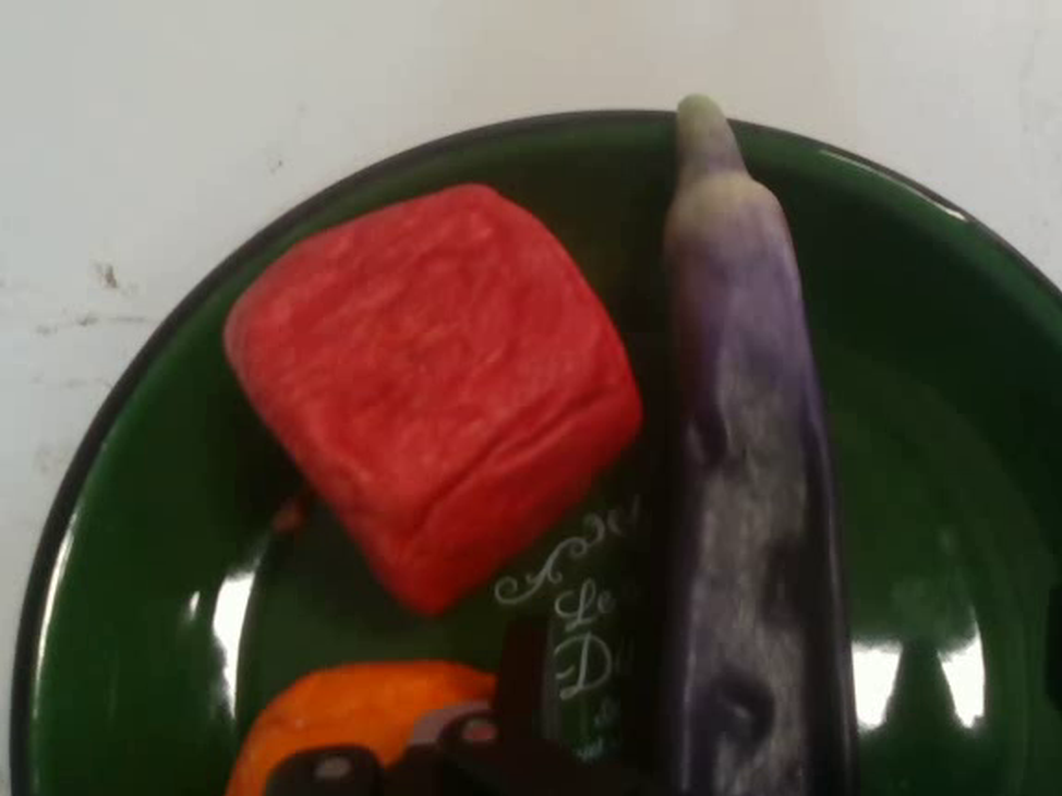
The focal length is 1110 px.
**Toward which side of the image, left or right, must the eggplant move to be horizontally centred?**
Left.

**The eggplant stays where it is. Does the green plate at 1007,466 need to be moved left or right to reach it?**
Left.

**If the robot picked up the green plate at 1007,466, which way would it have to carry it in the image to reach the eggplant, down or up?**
Down.

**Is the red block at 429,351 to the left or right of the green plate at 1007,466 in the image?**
Left.

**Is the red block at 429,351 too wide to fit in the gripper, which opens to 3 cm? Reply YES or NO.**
YES.

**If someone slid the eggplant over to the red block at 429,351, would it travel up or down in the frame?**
Up.

